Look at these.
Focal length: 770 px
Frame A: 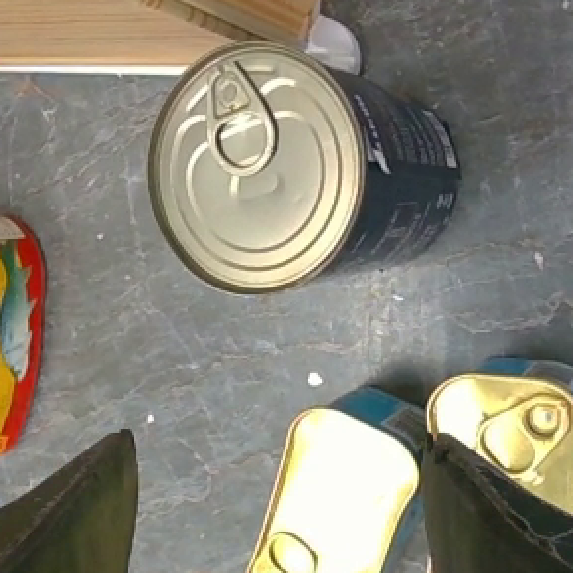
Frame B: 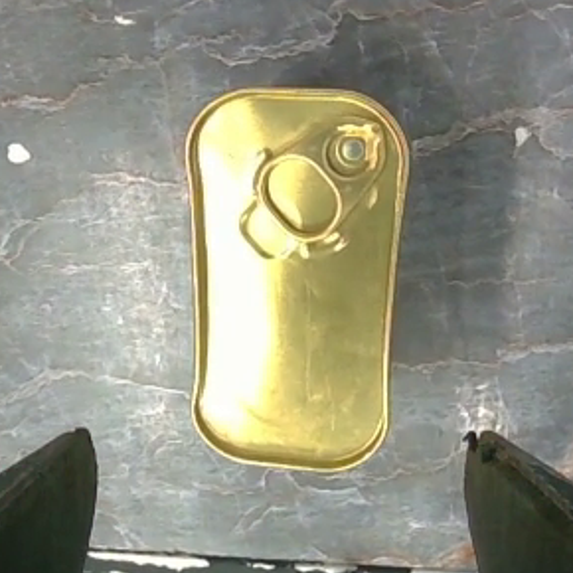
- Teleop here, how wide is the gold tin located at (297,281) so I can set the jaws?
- 0.052 metres
